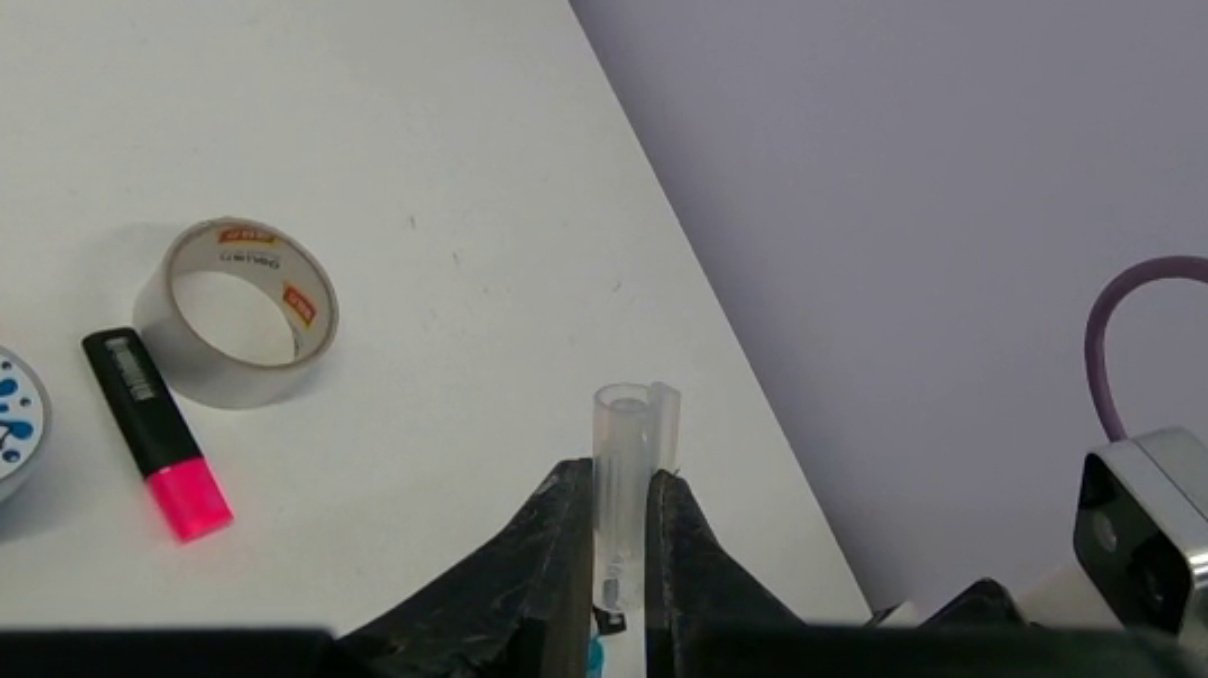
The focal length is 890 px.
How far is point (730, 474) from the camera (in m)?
0.70
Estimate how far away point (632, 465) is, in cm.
15.1
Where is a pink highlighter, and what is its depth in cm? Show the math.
Position in the image: (174, 468)
Edge pixels: (102, 330), (206, 532)
Span in pixels = sqrt((206 - 102)^2 + (532 - 330)^2) = 227 px
Actual span: about 10.5 cm
Depth = focal length * actual span / span in pixels = 890 * 10.5 / 227 = 41.2 cm
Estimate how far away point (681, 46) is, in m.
0.82
